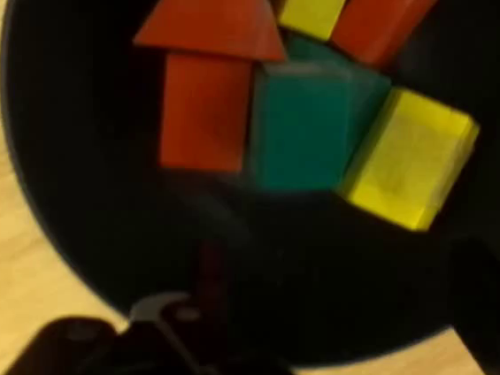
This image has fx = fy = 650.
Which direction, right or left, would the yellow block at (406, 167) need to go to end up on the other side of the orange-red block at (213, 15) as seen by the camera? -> Left
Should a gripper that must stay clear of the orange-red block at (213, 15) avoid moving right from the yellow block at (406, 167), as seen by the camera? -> No
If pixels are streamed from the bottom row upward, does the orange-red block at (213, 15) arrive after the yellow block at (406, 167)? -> Yes
